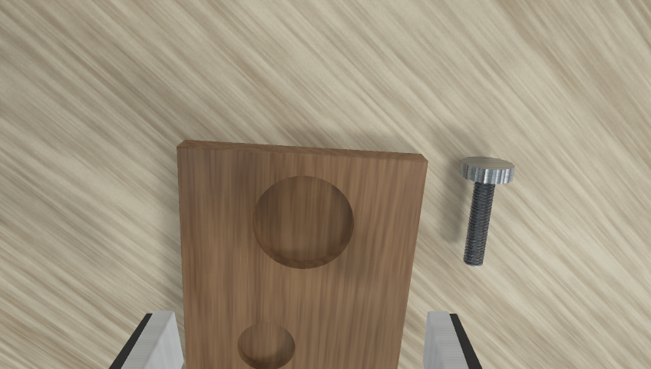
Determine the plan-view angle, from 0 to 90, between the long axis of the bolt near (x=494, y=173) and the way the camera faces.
roughly 6°
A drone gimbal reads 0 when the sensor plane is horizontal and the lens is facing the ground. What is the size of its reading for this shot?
roughly 19°
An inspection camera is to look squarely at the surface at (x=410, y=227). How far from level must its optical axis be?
roughly 90°
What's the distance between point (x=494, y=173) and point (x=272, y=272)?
roughly 9 cm
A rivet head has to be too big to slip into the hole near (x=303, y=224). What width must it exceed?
roughly 4 cm
